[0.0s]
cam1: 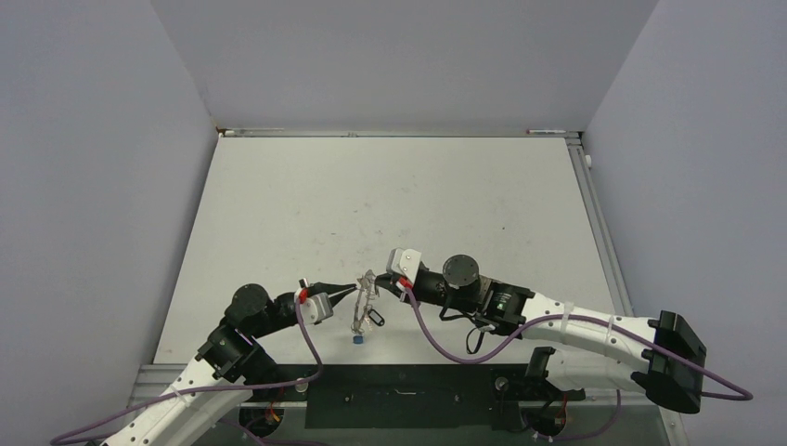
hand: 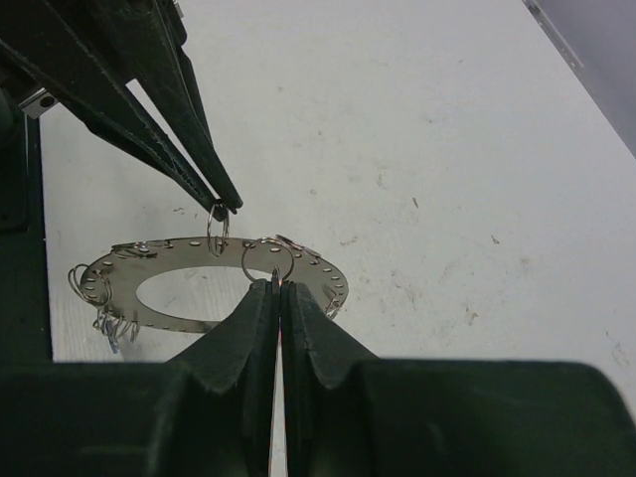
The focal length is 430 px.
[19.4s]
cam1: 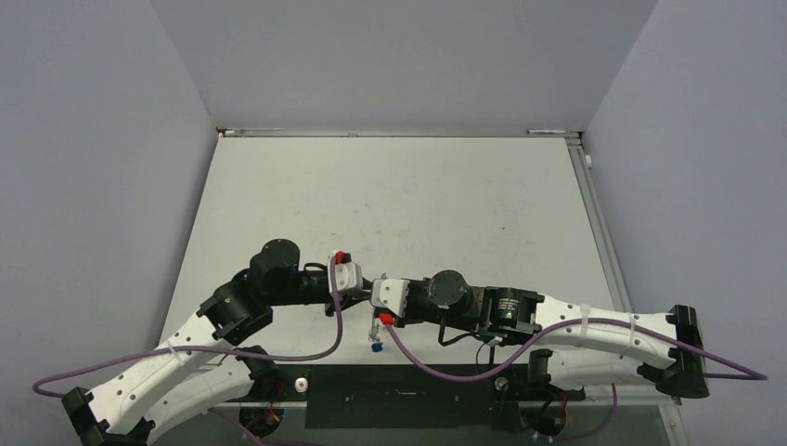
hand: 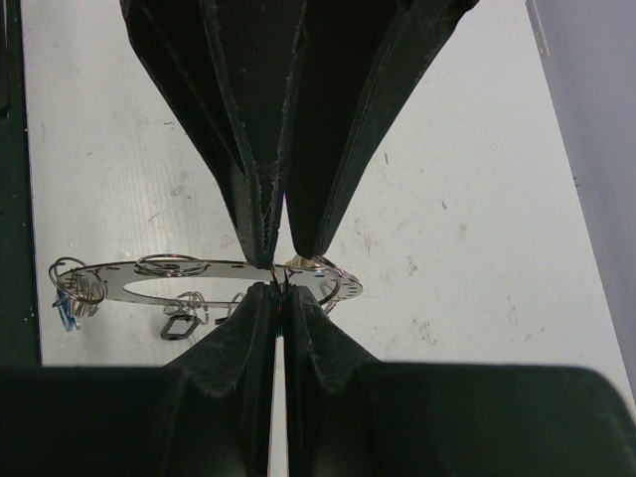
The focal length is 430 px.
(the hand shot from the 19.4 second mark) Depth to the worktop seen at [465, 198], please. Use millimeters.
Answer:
542 millimeters
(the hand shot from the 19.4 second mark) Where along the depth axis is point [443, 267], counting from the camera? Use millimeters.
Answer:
497 millimeters
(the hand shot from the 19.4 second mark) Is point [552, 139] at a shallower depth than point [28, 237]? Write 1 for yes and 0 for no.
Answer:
0
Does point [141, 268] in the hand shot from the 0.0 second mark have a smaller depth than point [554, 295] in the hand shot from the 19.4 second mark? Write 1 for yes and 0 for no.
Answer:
1
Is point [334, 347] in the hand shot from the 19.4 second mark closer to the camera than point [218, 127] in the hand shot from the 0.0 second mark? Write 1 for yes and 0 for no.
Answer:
1
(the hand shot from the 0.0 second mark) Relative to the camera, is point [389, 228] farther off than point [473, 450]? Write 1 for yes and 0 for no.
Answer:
1
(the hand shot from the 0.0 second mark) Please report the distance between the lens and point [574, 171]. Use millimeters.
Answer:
550 millimeters
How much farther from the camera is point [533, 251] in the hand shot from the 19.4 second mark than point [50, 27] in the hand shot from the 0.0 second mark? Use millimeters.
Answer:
468 millimeters
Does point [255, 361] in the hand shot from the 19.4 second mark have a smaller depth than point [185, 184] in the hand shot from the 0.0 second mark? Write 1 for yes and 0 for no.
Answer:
1
